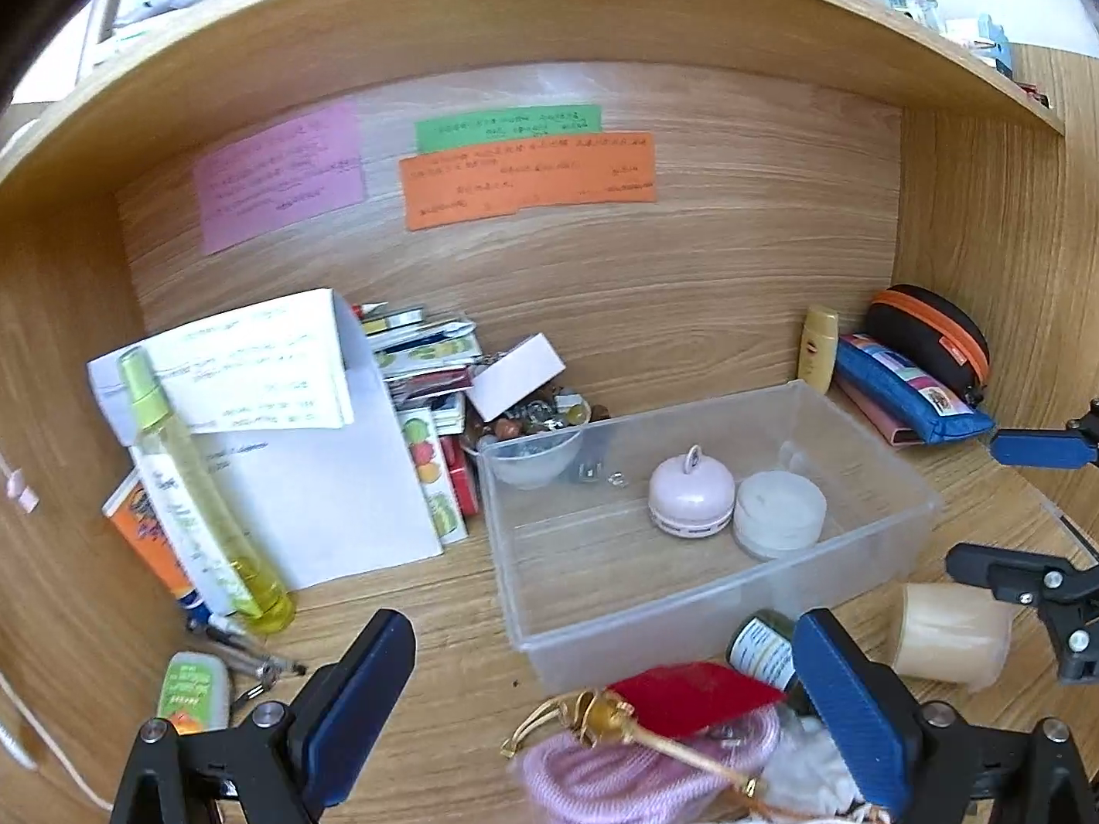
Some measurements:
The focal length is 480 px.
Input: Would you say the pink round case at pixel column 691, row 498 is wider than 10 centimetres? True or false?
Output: false
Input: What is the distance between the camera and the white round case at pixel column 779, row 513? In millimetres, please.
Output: 304 millimetres
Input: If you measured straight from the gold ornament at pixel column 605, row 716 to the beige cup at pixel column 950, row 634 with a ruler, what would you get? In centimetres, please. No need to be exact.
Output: 18 centimetres
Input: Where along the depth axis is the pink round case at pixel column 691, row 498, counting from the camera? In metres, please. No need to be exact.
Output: 0.32 metres
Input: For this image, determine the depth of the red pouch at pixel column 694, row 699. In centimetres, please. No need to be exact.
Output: 18 centimetres
